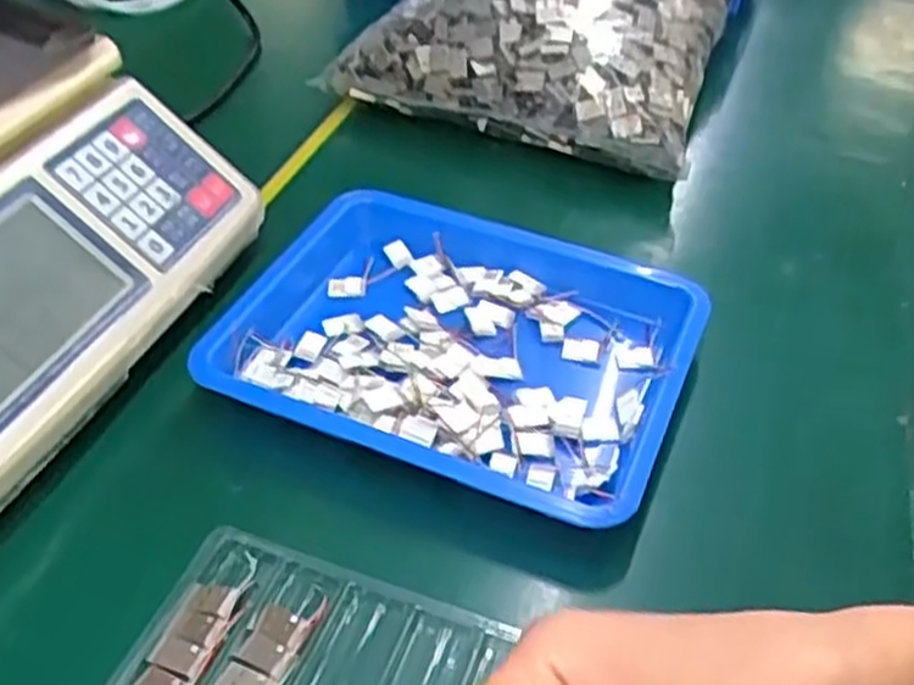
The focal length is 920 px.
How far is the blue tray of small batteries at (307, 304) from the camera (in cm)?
45.7
